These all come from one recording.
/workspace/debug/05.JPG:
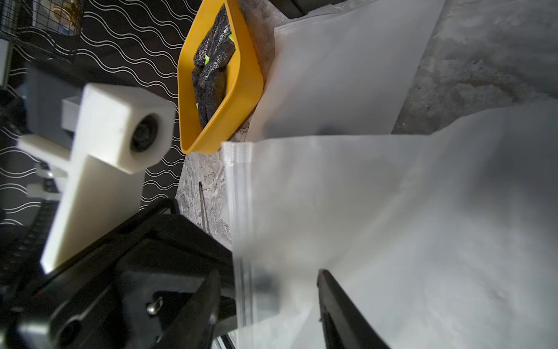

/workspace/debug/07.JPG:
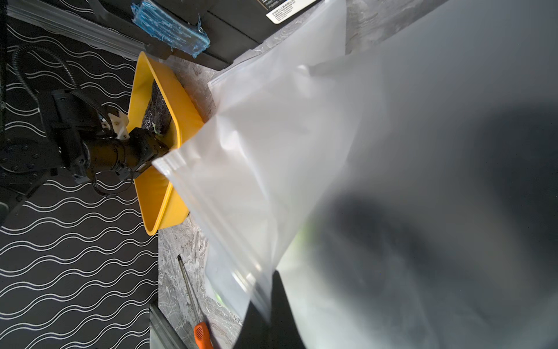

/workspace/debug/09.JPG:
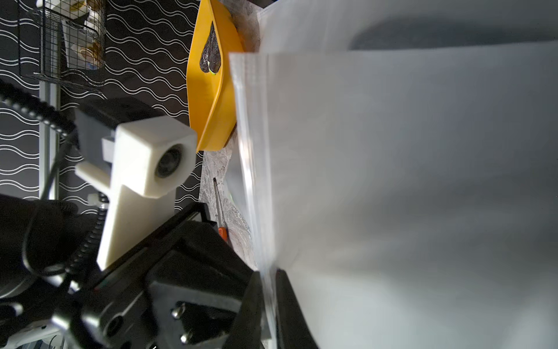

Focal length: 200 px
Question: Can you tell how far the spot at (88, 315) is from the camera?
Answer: 96 mm

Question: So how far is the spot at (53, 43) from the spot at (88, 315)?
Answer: 662 mm

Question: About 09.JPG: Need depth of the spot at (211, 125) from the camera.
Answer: 409 mm

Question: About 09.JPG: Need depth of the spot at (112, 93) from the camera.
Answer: 559 mm

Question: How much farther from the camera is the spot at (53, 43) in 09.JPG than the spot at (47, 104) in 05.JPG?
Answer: 380 mm

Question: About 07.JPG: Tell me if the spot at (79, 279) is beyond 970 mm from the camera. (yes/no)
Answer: No

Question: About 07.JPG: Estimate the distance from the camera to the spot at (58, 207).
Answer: 470 mm

